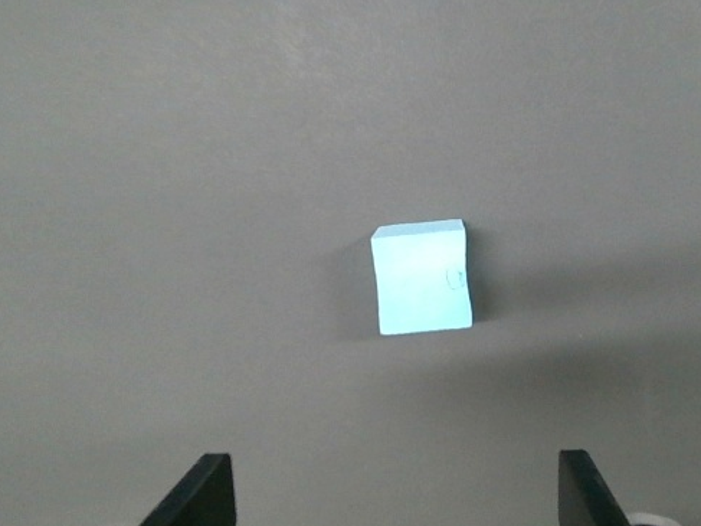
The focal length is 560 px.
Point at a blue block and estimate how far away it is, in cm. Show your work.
Pixel: (421, 257)
Endpoints: (377, 281), (465, 273)
Apparent size = √((465 − 377)² + (281 − 273)²) = 88 px
True size ≈ 5.3 cm
Depth = focal length × true size / apparent size = 560 × 5.3 / 88 = 33.7 cm
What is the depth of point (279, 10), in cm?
36.9
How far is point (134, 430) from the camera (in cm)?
43.2
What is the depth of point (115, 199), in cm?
39.7
